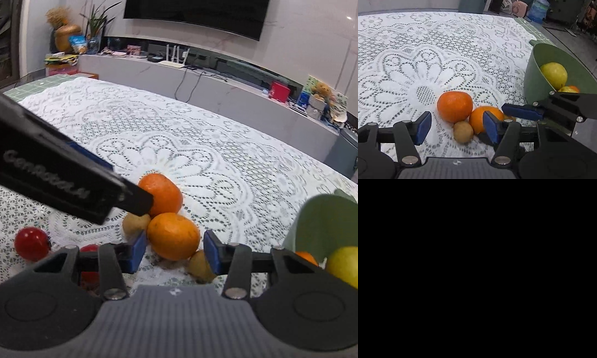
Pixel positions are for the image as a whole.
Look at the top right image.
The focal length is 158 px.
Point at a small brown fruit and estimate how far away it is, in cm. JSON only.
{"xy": [463, 132], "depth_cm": 18.1}
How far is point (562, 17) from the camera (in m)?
2.383
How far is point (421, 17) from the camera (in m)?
0.406
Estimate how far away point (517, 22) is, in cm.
58.0
